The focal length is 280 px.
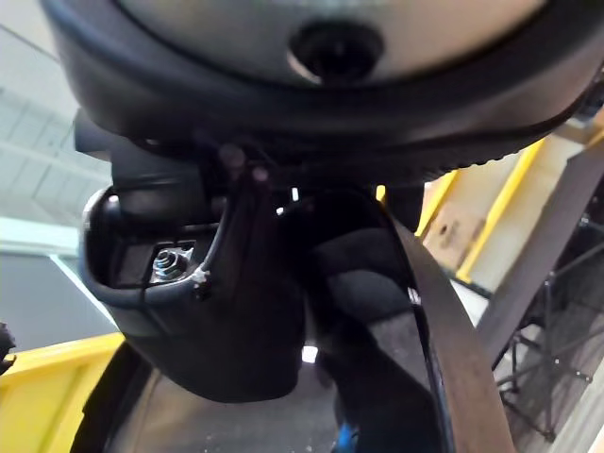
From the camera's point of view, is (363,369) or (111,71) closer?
(111,71)

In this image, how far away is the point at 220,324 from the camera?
0.061 metres

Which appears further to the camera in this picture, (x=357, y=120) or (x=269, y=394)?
(x=269, y=394)

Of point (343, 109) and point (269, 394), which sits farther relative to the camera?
point (269, 394)

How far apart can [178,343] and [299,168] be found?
0.046 m

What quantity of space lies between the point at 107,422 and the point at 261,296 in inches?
3.62

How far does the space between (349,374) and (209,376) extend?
3.4 centimetres

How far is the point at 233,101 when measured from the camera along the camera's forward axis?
1.88 inches

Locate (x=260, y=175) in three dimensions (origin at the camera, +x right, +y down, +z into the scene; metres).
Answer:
(-0.011, -0.013, 0.066)

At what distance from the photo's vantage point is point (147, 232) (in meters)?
0.063

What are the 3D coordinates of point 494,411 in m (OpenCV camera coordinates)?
(0.040, 0.038, 0.060)

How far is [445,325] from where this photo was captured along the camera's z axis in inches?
2.66

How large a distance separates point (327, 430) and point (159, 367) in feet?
0.144

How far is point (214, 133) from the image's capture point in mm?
54

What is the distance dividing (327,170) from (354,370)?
0.160 feet

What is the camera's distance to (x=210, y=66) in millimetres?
46

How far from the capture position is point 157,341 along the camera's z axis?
60 millimetres

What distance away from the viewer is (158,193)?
6.0cm

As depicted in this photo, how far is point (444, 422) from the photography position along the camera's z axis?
2.15 inches

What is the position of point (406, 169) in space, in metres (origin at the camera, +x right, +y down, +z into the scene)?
(0.023, -0.014, 0.065)

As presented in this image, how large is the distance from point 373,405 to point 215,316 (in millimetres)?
41
